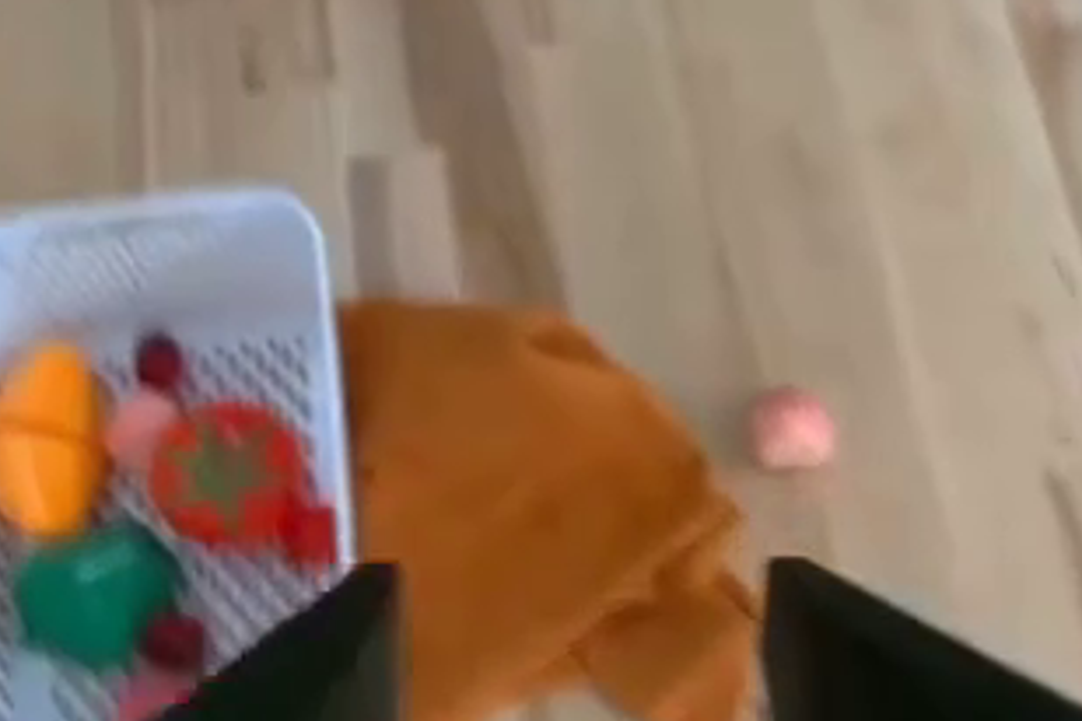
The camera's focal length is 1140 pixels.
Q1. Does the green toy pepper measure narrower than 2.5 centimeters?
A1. nope

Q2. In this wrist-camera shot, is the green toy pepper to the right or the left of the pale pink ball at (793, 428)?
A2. left

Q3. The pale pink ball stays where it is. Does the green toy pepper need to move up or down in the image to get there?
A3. up

